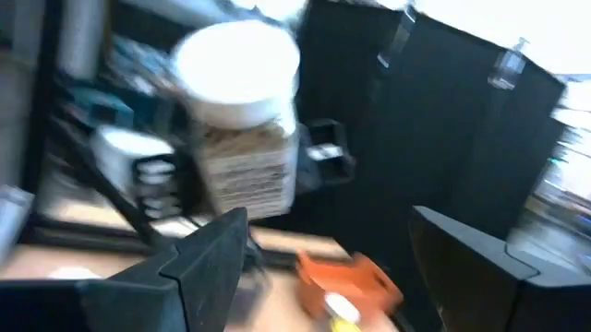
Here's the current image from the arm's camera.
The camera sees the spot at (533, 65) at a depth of 1396mm.
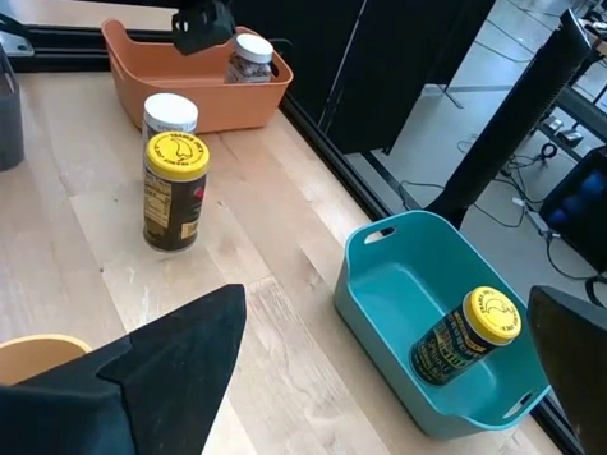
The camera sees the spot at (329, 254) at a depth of 464mm.
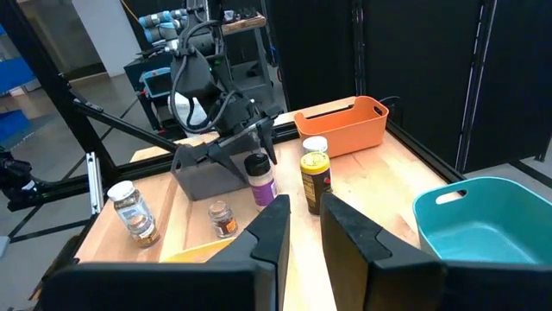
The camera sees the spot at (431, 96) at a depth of 1399mm.
